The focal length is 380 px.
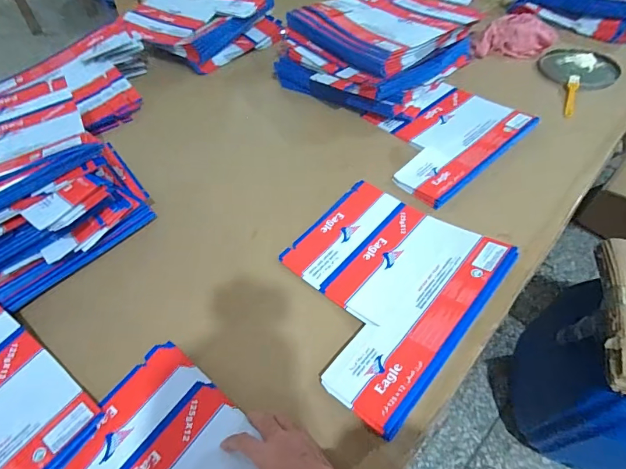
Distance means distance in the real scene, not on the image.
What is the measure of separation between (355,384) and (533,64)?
0.982m

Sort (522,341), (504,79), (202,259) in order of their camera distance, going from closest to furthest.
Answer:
(202,259)
(504,79)
(522,341)

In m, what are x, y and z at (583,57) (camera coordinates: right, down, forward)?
(0.690, -0.456, 1.037)

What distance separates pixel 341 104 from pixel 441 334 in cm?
60.5

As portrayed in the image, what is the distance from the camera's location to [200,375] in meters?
0.523

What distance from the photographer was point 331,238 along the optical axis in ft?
2.219

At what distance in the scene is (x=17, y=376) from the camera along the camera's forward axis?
516 millimetres

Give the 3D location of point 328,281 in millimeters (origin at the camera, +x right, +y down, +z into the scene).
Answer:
(24, 76, 621)

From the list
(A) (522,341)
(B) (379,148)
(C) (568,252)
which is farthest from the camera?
(C) (568,252)

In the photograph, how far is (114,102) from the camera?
0.924 metres

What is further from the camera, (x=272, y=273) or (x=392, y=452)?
(x=272, y=273)

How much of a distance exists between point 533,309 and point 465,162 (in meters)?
0.912

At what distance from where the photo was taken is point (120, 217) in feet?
2.099

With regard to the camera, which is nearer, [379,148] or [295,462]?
[295,462]

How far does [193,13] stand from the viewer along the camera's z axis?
3.597 ft

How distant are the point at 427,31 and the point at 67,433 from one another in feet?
3.231

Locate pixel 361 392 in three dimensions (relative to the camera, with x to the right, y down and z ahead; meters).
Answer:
(0.059, 0.200, 0.487)

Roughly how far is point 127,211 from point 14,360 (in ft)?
0.919

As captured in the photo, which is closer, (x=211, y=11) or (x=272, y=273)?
(x=272, y=273)

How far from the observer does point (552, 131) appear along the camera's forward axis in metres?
0.879

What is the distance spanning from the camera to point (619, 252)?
864 mm

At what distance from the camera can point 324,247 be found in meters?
0.664

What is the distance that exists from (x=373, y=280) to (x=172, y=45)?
911 millimetres
